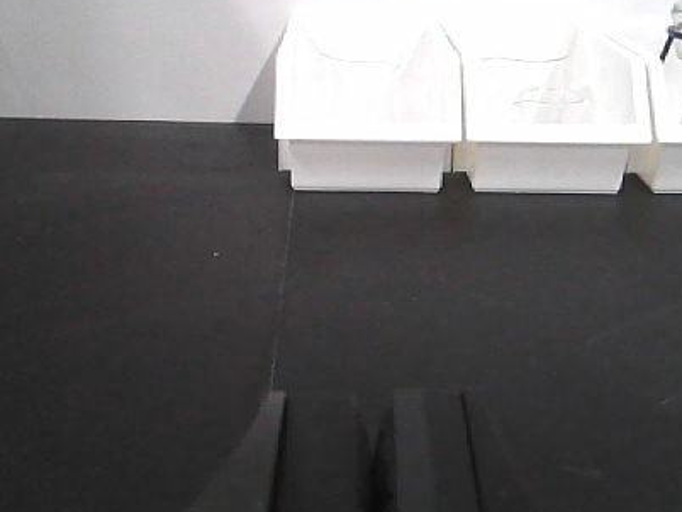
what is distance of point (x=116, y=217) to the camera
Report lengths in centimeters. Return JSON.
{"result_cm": 65.3}
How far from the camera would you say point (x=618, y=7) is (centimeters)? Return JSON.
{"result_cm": 84.9}
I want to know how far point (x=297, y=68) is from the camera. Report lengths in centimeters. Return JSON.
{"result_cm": 69.2}
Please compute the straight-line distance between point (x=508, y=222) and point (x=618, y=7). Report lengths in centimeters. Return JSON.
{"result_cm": 33.8}
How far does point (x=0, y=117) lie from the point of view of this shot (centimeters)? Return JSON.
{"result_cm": 89.1}
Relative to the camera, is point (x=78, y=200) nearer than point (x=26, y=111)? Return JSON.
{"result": true}
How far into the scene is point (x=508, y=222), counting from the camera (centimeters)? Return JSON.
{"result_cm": 65.3}
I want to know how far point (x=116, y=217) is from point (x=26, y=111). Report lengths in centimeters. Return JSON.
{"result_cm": 30.7}
